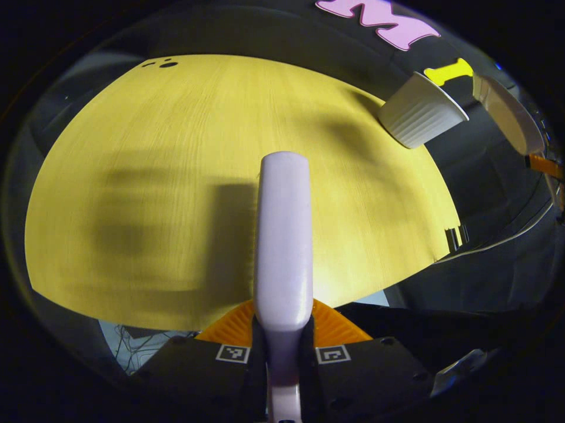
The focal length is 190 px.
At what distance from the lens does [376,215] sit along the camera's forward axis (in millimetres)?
273

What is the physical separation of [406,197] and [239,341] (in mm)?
394

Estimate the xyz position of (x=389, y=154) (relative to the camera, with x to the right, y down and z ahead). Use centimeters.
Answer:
(25.1, -15.2, 37.1)

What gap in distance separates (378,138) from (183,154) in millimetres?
415

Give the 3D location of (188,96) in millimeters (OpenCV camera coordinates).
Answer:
(-165, -232, 242)

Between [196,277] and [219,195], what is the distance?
0.101 m

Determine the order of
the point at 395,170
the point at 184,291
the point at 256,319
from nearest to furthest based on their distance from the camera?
1. the point at 256,319
2. the point at 184,291
3. the point at 395,170

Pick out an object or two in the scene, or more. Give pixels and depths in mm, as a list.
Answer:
- broom (284,229): 115 mm

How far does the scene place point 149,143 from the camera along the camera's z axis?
19.0 cm

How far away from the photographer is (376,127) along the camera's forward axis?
0.409 m

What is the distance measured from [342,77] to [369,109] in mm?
214

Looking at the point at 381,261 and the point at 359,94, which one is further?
the point at 359,94

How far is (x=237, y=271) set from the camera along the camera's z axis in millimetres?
174

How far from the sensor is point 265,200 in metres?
0.123

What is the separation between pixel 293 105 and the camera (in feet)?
1.041

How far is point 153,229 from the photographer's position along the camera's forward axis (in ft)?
0.522

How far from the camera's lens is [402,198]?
1.053 feet

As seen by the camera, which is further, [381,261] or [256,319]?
[381,261]
